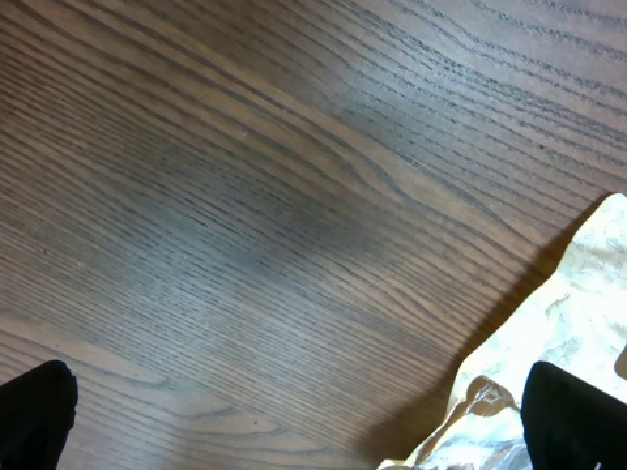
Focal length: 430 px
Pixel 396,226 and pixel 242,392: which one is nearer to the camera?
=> pixel 396,226
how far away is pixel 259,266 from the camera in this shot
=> 20.1 cm
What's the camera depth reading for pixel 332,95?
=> 17.2 cm
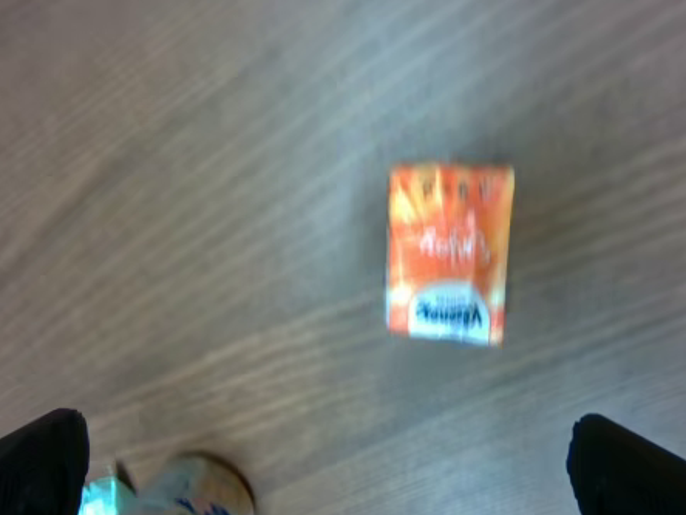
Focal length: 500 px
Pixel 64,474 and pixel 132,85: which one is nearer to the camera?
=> pixel 64,474
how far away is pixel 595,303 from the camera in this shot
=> 22.7 cm
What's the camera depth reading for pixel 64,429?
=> 8.6 cm
